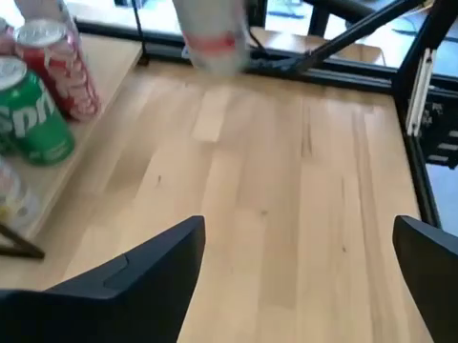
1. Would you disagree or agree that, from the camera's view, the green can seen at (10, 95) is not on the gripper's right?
agree
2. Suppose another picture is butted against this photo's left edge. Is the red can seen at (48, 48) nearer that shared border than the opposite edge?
yes
